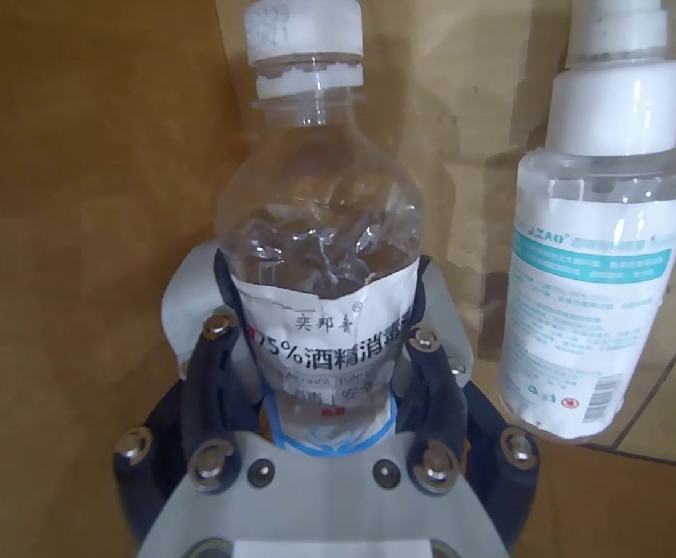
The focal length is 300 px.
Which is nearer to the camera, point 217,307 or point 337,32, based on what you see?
point 337,32

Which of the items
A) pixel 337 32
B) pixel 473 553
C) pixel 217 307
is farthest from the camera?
pixel 217 307

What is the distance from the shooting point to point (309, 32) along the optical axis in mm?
69

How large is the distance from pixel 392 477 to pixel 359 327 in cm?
3.9

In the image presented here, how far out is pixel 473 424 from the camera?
0.081 metres

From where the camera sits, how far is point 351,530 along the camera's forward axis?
0.051 m

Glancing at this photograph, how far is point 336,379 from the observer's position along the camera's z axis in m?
0.101

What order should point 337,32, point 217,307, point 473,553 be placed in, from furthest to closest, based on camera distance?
point 217,307 > point 337,32 > point 473,553

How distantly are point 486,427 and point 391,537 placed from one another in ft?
0.135

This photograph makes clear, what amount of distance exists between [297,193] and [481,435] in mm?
81

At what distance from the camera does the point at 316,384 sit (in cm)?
10.2

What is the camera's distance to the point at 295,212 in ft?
0.262

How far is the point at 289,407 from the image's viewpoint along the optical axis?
11.1 cm

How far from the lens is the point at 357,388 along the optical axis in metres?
0.105

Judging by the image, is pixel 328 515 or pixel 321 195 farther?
pixel 321 195

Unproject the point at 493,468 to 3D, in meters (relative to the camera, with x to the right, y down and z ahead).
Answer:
(0.036, 0.044, 0.069)

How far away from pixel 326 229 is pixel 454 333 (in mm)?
55

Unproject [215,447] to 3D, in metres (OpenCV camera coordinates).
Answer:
(-0.026, 0.035, 0.061)

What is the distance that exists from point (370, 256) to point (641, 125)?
84mm

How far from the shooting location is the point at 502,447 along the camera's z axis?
0.071m

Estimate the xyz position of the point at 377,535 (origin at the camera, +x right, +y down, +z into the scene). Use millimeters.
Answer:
(7, 44, 51)

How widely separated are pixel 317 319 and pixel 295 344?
0.013m

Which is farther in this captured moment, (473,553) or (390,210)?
(390,210)
